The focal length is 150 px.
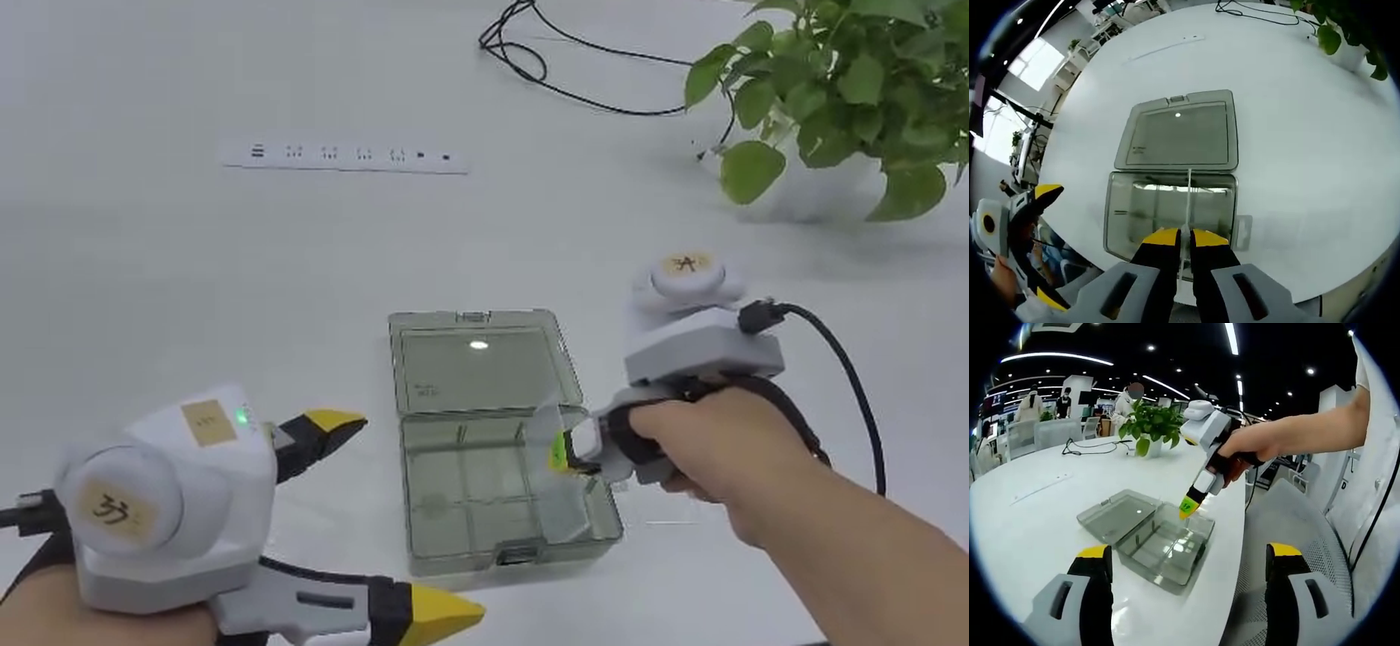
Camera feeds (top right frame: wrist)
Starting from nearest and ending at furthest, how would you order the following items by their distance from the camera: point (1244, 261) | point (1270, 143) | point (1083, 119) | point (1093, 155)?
point (1244, 261), point (1270, 143), point (1093, 155), point (1083, 119)

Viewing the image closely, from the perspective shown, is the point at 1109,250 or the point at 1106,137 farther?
the point at 1106,137

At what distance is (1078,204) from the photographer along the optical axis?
9.97 inches

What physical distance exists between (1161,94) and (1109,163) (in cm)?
16.3

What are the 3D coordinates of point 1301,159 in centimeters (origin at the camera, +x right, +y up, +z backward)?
(15.5, 0.4, -14.7)

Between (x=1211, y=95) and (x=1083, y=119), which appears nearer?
(x=1211, y=95)

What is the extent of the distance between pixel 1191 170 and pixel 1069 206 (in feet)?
1.098

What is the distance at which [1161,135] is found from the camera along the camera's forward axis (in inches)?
7.74

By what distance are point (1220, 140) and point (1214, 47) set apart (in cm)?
26.6

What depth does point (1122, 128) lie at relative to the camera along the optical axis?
26.4 centimetres

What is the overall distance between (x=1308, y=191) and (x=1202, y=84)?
0.238 m

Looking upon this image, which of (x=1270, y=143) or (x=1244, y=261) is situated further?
(x=1270, y=143)

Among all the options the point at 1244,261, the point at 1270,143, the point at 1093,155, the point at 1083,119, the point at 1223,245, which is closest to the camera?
the point at 1223,245

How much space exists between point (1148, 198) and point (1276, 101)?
0.810ft

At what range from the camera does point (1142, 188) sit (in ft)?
0.682

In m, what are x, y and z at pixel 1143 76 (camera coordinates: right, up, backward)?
(-0.100, 0.209, -0.301)

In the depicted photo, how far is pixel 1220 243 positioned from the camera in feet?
0.270

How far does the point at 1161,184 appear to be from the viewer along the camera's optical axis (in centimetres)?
19.9

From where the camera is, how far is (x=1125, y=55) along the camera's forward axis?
1.316 feet

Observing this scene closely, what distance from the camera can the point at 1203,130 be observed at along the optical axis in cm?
17.9

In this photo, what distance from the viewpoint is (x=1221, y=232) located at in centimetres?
15.7

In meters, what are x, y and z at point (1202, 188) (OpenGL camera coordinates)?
(0.023, -0.035, -0.180)

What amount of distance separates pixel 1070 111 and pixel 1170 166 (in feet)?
1.833
